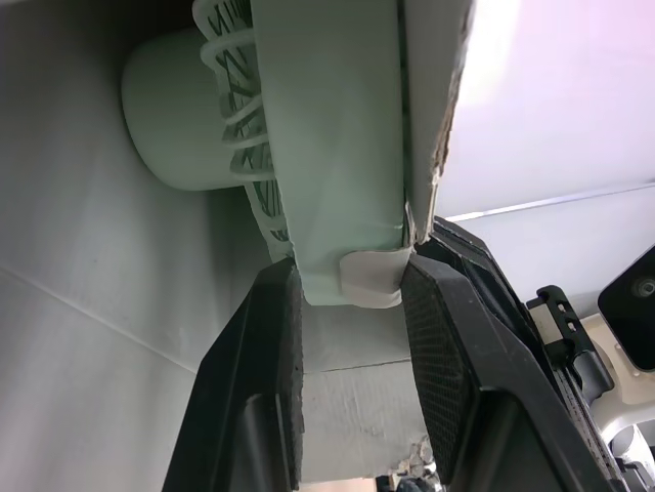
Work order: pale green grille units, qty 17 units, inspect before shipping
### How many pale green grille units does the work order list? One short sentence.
The work order lists 17 units.

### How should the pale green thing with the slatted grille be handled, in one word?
Gently

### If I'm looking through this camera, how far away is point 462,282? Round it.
Approx. 3 inches.

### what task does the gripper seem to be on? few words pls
Reaching for a pale green object

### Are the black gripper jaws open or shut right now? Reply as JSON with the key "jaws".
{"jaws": "open"}

